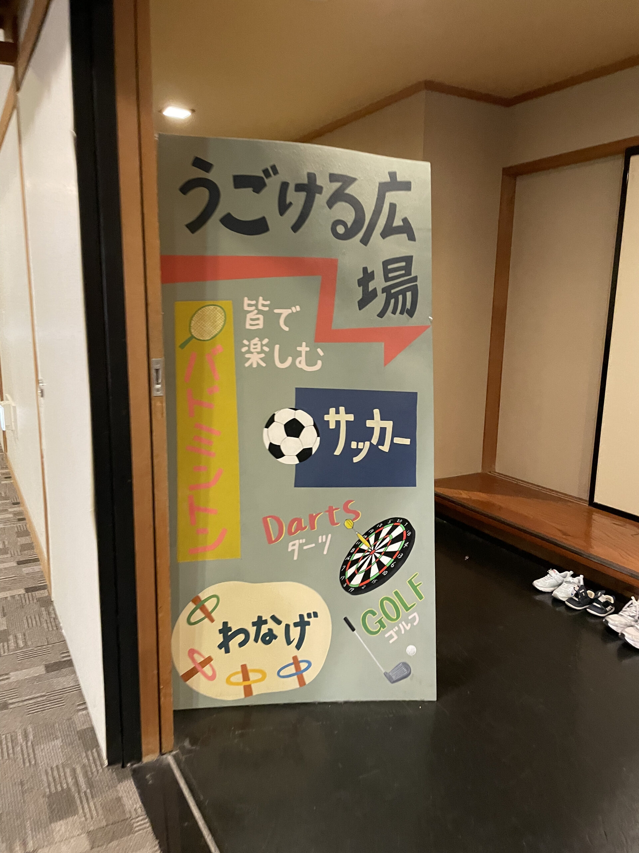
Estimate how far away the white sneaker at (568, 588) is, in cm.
304.5
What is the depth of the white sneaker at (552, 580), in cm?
312.3
